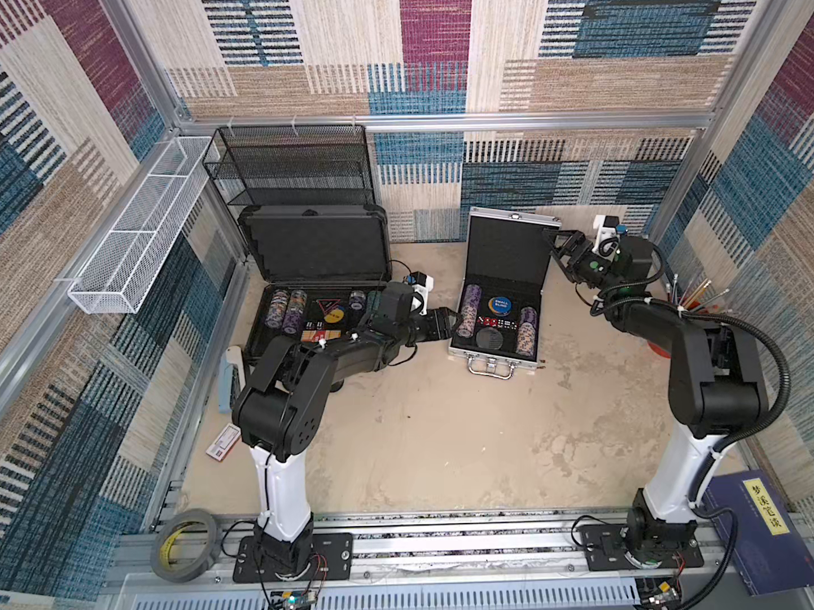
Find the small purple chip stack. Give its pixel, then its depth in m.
(357, 301), 1.058 m
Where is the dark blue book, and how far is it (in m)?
(773, 552), 0.741 m
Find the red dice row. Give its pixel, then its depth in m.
(482, 320), 1.041 m
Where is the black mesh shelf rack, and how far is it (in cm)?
(267, 165), 105.5 cm
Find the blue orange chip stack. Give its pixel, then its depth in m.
(274, 319), 1.022 m
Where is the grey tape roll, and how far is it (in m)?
(207, 518), 0.771 m
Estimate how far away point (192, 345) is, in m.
1.018
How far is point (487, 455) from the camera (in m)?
0.868
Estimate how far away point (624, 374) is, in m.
0.970
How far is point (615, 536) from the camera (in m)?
0.758
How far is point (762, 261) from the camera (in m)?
0.854
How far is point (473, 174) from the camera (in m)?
1.099
